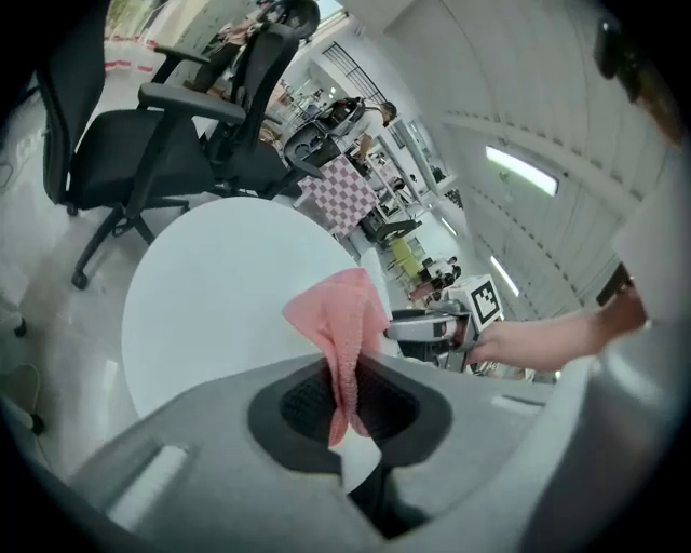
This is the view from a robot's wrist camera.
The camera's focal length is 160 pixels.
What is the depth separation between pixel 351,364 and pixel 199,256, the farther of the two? About 2 in
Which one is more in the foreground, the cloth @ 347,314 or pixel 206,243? The cloth @ 347,314
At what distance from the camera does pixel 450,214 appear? About 168 in
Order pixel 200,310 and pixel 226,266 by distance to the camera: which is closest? Pixel 200,310
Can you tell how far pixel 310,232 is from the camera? About 14 in
